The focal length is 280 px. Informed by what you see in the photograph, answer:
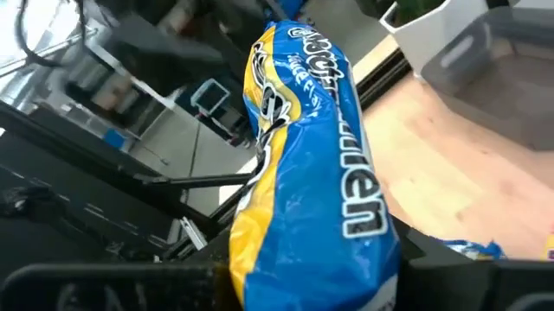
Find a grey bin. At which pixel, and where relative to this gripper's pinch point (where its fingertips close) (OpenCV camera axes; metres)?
(489, 64), offset (0.327, -0.167, 0.334)

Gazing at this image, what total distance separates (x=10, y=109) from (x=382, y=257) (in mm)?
674

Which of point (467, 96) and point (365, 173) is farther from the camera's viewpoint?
point (467, 96)

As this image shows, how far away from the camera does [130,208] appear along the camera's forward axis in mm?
2837

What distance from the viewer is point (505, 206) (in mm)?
325

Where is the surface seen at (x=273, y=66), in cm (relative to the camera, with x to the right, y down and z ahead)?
(-0.2, -3.4, 10.6)

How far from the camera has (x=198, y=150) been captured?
3.95 metres

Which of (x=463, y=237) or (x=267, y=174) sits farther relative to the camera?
(x=463, y=237)

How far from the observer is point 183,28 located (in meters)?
0.21

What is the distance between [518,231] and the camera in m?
0.30

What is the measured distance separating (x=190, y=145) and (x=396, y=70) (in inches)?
161.57

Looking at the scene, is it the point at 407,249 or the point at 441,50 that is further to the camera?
the point at 441,50

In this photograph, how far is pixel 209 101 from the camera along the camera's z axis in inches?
102.31

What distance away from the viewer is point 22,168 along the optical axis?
87.67 inches

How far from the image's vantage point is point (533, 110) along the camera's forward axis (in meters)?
0.36

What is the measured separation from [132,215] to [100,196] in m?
0.35

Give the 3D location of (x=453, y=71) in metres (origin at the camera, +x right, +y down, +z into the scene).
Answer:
(0.279, -0.137, 0.442)

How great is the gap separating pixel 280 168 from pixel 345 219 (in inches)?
0.81
